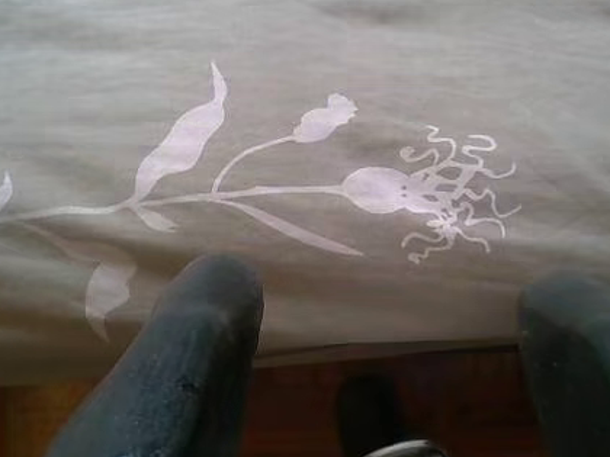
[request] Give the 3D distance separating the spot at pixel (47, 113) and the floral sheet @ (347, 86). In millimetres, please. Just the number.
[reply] 138
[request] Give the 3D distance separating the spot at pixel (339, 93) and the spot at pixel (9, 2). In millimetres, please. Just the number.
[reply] 164
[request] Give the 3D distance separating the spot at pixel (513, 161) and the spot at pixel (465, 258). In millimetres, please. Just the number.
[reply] 47
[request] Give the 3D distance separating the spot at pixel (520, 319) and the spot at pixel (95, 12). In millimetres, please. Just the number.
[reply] 259
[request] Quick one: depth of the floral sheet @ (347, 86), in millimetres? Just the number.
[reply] 264
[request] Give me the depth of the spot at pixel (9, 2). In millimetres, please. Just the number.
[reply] 294
